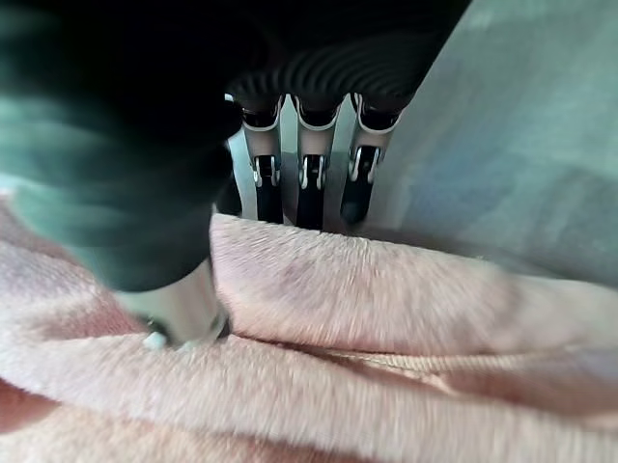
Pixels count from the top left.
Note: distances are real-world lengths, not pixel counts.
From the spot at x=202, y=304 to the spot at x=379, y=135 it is 95 millimetres.
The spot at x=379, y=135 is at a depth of 124 millimetres.
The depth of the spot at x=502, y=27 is 142 millimetres.
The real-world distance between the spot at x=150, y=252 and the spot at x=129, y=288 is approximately 14 millimetres.
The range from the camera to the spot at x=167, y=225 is 65 millimetres.
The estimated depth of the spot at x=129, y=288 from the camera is 74 millimetres.
